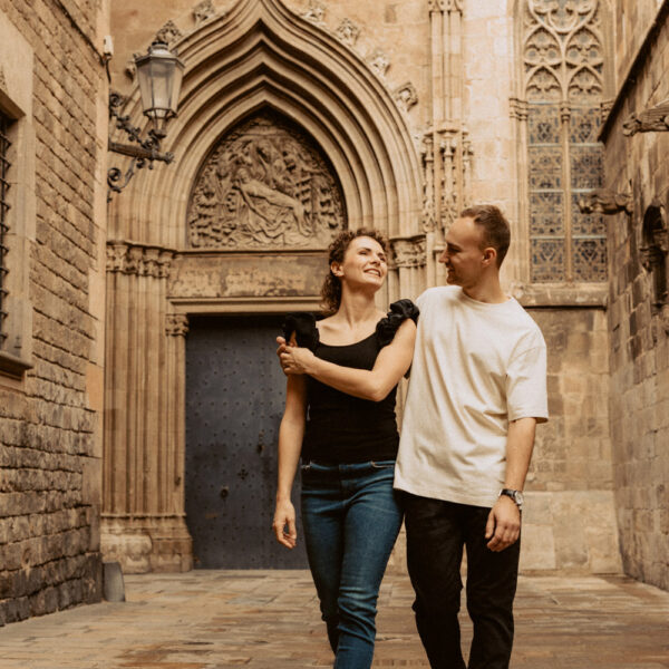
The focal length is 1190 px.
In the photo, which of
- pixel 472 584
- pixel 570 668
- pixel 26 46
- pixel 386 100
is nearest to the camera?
pixel 472 584

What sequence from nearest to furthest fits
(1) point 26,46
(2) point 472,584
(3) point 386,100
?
(2) point 472,584
(1) point 26,46
(3) point 386,100

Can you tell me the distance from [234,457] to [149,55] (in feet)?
19.6

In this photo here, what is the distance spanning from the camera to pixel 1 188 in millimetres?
8547

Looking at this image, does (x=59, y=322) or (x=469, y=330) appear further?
(x=59, y=322)

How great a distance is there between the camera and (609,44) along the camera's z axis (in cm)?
1468

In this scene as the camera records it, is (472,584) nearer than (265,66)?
Yes

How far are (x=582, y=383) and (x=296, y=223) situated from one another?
411 centimetres

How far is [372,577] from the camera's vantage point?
3498 millimetres

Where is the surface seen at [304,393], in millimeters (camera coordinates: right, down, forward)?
(-93, 185, 3762)

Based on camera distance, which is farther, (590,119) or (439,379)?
(590,119)

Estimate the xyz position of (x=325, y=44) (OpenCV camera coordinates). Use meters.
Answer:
(-0.11, -3.52, 14.47)

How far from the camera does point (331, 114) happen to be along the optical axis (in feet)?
48.3

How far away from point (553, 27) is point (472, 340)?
12061mm

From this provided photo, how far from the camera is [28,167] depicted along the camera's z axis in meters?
8.66

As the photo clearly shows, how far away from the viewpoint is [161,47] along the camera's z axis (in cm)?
1030

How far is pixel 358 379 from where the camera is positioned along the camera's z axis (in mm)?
3559

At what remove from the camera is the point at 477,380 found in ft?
11.5

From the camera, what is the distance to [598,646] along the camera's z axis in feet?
22.8

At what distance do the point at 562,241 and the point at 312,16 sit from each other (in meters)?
4.08

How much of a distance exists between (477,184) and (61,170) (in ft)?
19.4

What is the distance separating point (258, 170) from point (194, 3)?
2.18 meters

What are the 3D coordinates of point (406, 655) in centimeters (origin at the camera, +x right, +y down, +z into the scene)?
(39, 174, 649)
